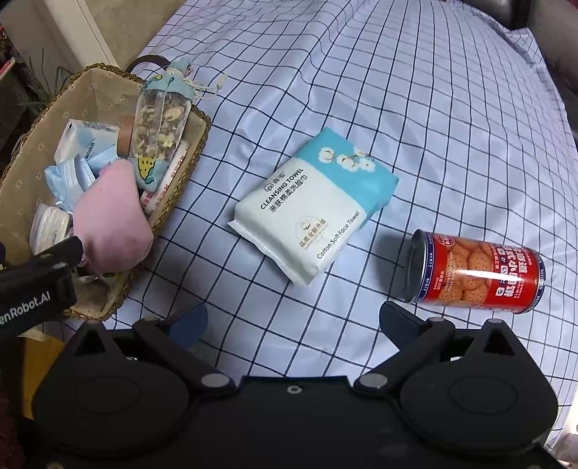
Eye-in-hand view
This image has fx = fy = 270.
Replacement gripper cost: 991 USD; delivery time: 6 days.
Query: In this picture, how far from the camera is point [283, 41]?
Result: 331 millimeters
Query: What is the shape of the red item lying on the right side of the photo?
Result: Cylindrical
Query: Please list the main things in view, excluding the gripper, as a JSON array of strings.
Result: ["basket with assorted items", "cotton soft face towel pack", "red biscuit can", "fabric sheet"]
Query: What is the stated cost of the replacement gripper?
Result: 991 USD
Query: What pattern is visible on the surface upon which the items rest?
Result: The surface has a grid of thin dark lines on a pale background.
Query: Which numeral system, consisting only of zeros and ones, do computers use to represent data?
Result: The binary system
Query: Report the depth value at the biscuit can at [477, 272].
Result: 206 millimeters
